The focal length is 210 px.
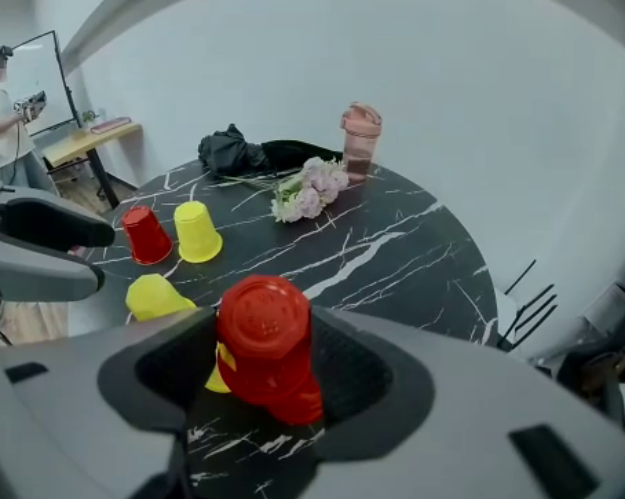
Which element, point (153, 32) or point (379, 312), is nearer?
point (379, 312)

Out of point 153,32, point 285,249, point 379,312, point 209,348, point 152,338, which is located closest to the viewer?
point 152,338

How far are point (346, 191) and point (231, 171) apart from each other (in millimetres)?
292

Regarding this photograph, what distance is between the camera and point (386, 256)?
358mm

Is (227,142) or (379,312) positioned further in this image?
(227,142)

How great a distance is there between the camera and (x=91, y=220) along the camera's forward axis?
0.367ft

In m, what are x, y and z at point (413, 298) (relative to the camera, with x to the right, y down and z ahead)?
(0.149, 0.075, 0.306)

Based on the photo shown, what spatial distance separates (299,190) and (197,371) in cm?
33.0

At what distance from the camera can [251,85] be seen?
572mm

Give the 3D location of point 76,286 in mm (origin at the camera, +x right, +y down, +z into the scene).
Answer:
(-139, 32, 78)

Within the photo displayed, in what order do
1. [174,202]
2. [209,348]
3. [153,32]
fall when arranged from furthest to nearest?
[153,32]
[174,202]
[209,348]

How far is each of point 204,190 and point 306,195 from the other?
253 millimetres

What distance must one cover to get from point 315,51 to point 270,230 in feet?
1.82

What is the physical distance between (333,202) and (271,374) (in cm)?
37.9

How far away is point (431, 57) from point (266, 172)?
546 millimetres

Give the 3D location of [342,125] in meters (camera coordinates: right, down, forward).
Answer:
(0.084, -0.298, 0.459)

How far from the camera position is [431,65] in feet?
1.30

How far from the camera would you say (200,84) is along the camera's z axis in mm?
608

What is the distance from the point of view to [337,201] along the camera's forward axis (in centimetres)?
45.1

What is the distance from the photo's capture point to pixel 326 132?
620 millimetres

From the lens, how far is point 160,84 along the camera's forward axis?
64.6cm

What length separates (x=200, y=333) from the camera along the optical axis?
0.09 meters

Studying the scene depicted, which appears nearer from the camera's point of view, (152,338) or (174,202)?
(152,338)
